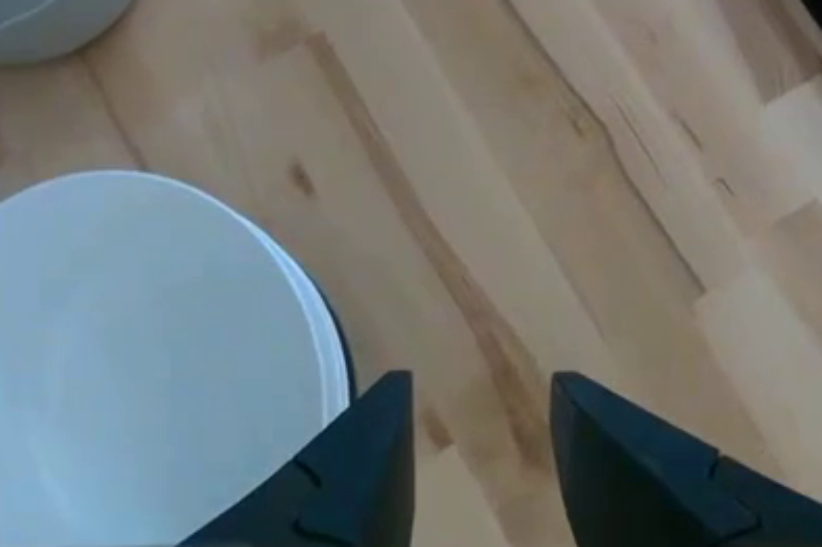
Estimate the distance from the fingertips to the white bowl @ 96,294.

19.6 centimeters

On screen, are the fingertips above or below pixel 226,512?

above

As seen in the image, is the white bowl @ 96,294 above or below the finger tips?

above

